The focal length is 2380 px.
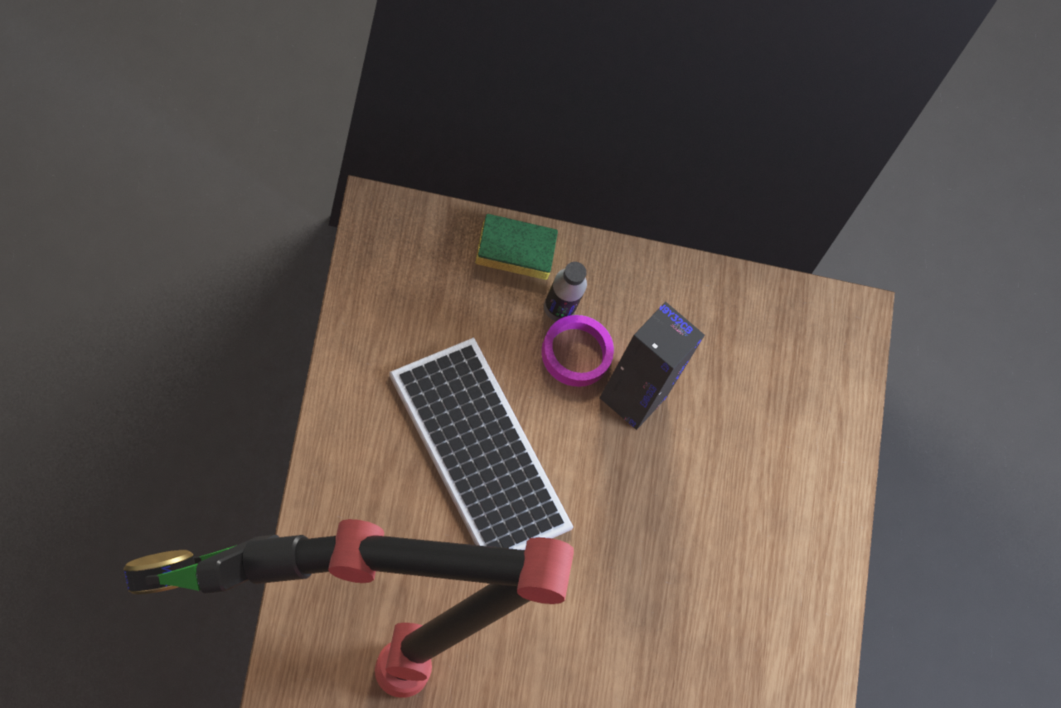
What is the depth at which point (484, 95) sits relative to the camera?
145.53 inches

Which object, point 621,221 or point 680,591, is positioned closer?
point 680,591

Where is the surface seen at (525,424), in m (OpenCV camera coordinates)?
(-0.007, 0.097, 3.262)

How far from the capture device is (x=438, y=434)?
10.554ft

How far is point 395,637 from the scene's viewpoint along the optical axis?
3.00 metres

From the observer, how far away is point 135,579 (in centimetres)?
285.7

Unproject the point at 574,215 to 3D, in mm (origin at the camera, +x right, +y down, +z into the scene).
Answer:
(74, -235, 4016)

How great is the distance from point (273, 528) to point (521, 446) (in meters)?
0.86

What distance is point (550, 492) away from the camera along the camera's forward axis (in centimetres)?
321.6

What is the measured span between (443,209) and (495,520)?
18.55 inches

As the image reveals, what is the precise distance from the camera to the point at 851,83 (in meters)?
3.50

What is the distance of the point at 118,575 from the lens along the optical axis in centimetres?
388.6

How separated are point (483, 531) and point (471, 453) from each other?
0.11 m

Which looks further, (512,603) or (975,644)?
(975,644)

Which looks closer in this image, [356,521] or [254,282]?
[356,521]

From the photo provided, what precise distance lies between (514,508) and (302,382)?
0.96m

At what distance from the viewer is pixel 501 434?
3.23m
